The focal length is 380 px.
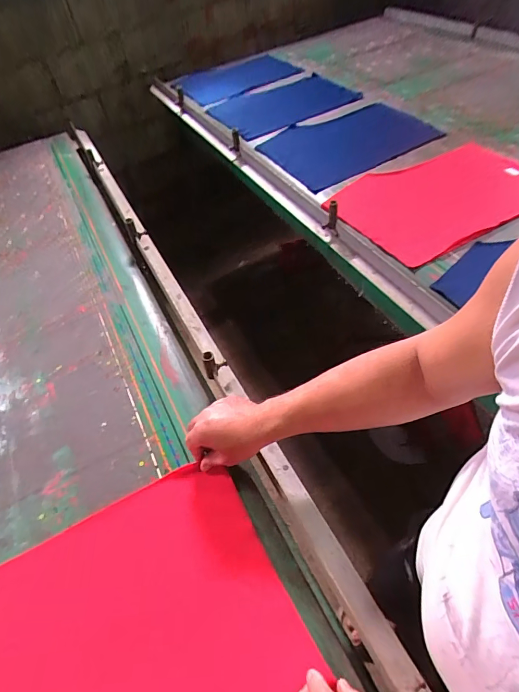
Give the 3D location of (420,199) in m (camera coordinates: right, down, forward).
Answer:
(0.417, -0.378, 0.992)

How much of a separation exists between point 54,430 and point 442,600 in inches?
24.65

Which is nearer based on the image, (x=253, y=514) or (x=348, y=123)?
(x=253, y=514)

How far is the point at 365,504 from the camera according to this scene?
4.463 feet

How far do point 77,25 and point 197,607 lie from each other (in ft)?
7.499

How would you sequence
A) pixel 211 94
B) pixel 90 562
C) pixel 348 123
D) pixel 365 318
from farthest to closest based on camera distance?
pixel 365 318 > pixel 211 94 > pixel 348 123 > pixel 90 562

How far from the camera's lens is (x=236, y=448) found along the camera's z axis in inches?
20.89

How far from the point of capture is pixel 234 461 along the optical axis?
0.545m

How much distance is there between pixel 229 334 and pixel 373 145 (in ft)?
3.953

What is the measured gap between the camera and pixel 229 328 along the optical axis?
6.827 ft

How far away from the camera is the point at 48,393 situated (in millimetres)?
731

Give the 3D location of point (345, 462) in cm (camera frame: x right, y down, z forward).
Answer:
(31.3, 42.5, 140.1)

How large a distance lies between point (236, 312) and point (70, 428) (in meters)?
1.426

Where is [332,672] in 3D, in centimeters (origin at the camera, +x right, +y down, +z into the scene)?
(8.4, 37.3, 43.9)

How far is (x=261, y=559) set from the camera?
54.1 cm

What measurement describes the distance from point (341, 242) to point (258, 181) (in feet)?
1.165

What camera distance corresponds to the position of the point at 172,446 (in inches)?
24.78

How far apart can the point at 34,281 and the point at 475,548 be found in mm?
1018

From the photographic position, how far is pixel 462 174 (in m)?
1.012

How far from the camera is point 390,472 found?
1401 mm

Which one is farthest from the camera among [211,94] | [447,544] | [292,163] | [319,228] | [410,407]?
[211,94]

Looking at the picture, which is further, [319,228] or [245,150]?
[245,150]

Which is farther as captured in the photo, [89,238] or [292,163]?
[292,163]
